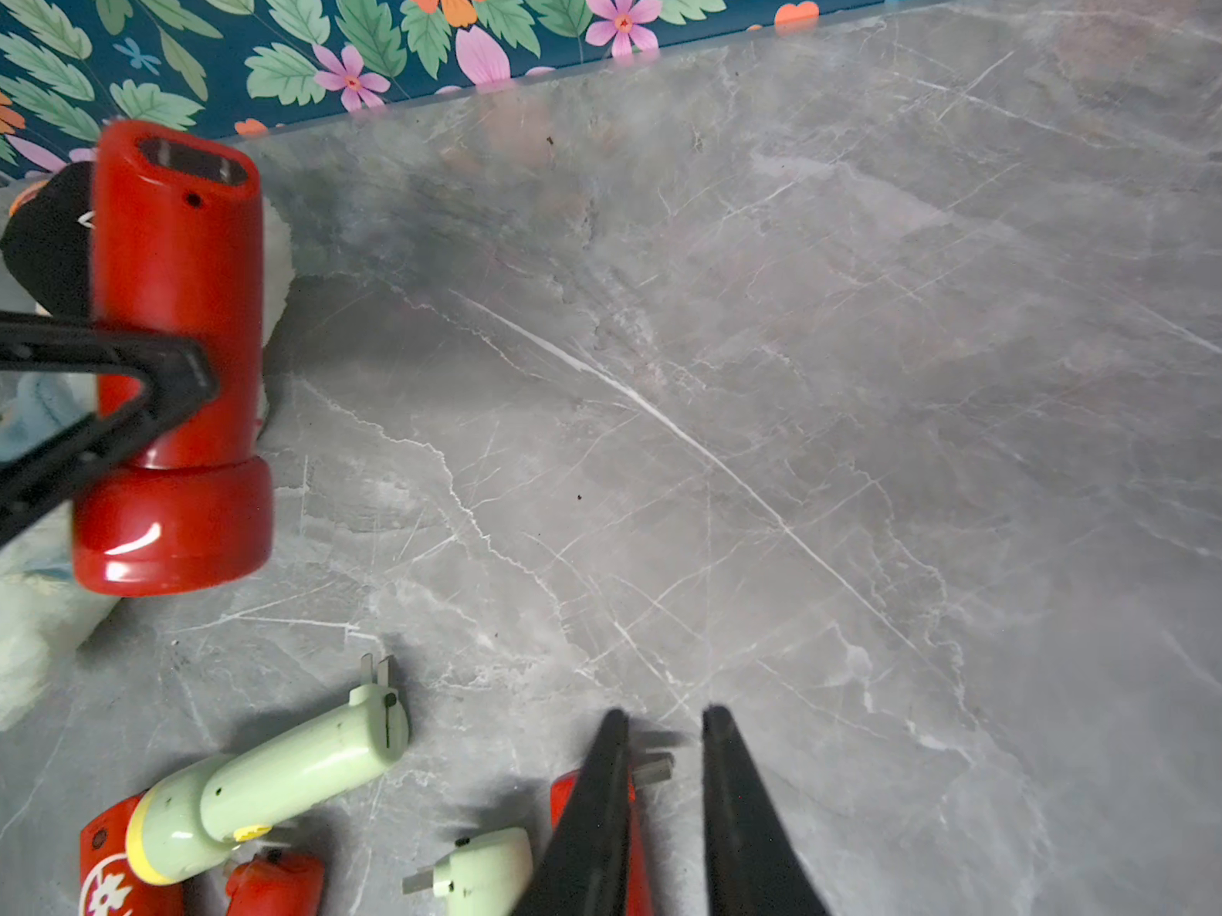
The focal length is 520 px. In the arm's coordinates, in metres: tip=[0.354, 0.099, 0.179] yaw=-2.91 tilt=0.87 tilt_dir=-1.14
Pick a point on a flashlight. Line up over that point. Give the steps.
Flashlight: at (179, 312)
Where the gripper would land: (736, 696)
Offset right in the image ≈ -0.119 m
Offset up in the image ≈ 0.088 m
Image right, in the arm's axes = (cos(yaw), sin(yaw)) = (cos(-2.91), sin(-2.91)) = (-0.973, -0.230)
Image up, in the arm's axes = (-sin(yaw), cos(yaw)) = (0.230, -0.973)
Move = offset right × image right + offset up × image up = -0.119 × (-0.973, -0.230) + 0.088 × (0.230, -0.973) = (0.136, -0.058) m
Goal = tip + move = (0.354, 0.099) + (0.136, -0.058) = (0.490, 0.041) m
Distance to move = √(0.136² + (-0.058)²) = 0.148 m
Lined up before the move (within 0.02 m)? 0.148 ≥ 0.02, so no
